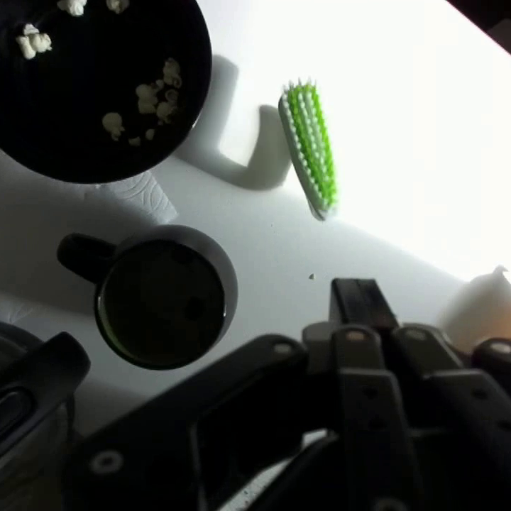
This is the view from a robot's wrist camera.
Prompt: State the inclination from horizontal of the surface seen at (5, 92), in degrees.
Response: 74

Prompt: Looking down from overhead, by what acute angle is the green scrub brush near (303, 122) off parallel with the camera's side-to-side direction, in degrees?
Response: 76

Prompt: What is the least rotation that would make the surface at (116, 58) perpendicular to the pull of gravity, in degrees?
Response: 1

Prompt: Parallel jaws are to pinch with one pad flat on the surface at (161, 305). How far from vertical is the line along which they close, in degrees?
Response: 2

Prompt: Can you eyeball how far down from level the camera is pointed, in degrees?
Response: 84

